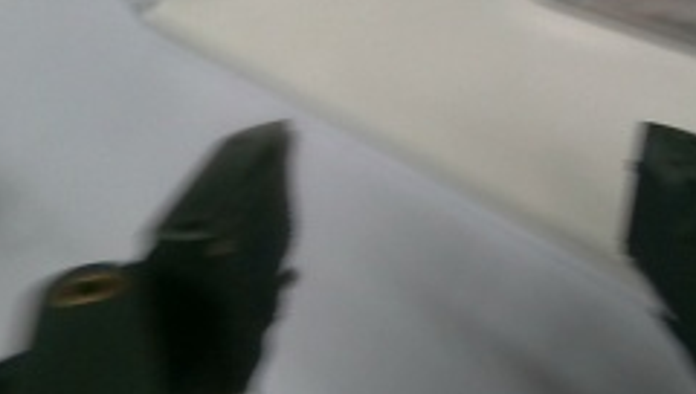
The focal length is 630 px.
Give me the depth of point (44, 160).
[A] 0.53 m
[B] 0.25 m
[C] 1.15 m
B
What distance is there between point (192, 244) and point (268, 369)?
[A] 0.11 m
[B] 0.17 m
[C] 0.07 m
[D] 0.05 m
A
distance point (146, 175) and point (82, 21)
[A] 0.11 m
[B] 0.22 m
A
From where this photo was taken, how far away is point (192, 244)?
[A] 0.07 m
[B] 0.03 m
A
Please report the distance between the lens and point (268, 369).
[A] 0.17 m
[B] 0.10 m
[C] 0.06 m
[D] 0.30 m
A
How far is point (549, 79) from me, looking through this camera?
[A] 0.35 m
[B] 0.17 m
[C] 0.69 m
B
Which of these is closer to the viewer: point (82, 21) or point (146, 175)?
[A] point (82, 21)
[B] point (146, 175)
B
Find the depth of point (453, 82).
[A] 0.19 m
[B] 0.09 m
A
